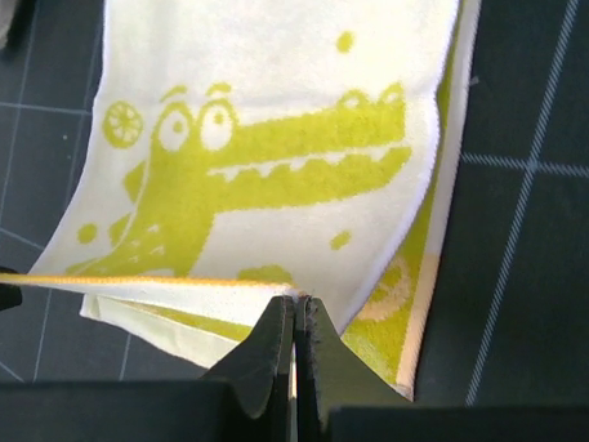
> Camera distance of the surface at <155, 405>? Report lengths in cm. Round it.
Around 3 centimeters.
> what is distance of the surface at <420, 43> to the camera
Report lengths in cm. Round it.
It's 21 centimeters away.
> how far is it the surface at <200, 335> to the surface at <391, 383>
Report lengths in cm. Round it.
Roughly 11 centimeters in a straight line.
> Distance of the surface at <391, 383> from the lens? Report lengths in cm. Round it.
21 centimeters from the camera.
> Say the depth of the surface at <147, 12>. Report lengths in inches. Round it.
About 13 inches.
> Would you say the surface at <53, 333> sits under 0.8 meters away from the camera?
Yes.
